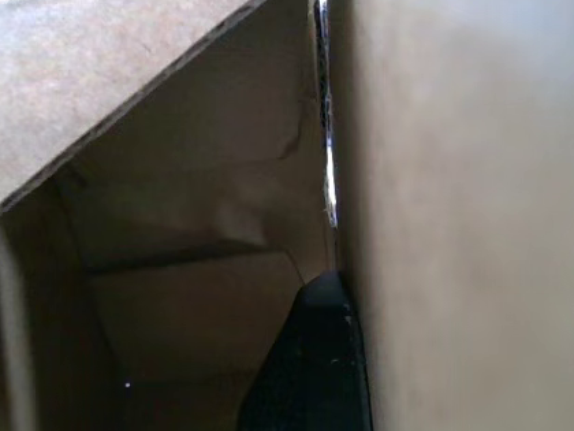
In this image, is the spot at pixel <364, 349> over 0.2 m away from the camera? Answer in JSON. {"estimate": false}
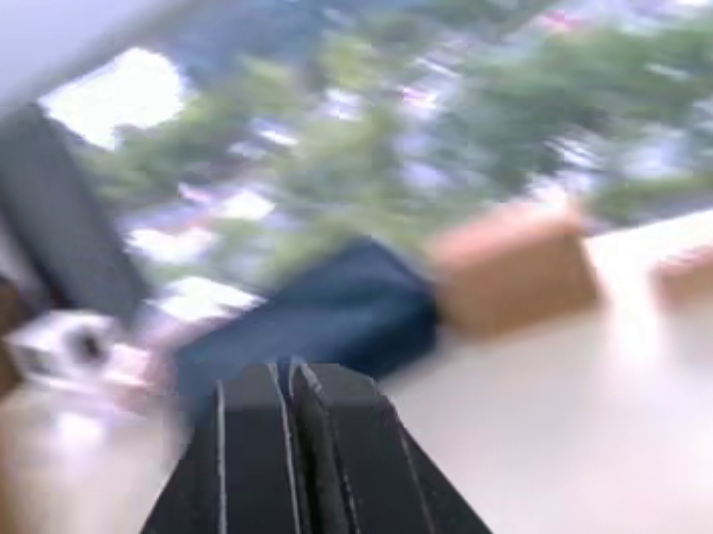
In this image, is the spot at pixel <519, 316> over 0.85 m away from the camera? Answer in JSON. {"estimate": false}
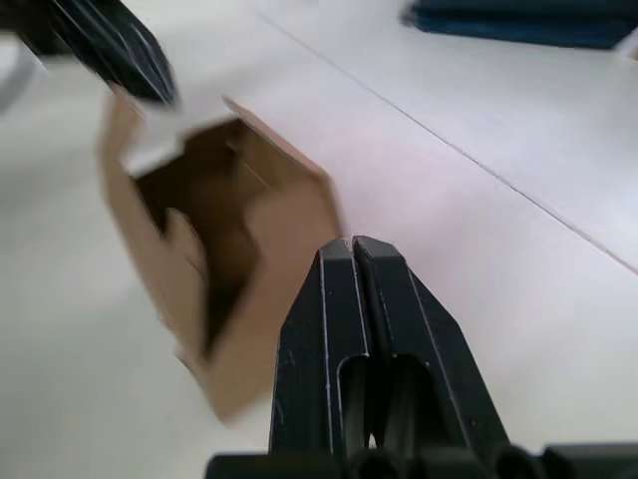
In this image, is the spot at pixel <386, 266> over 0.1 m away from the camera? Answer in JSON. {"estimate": false}
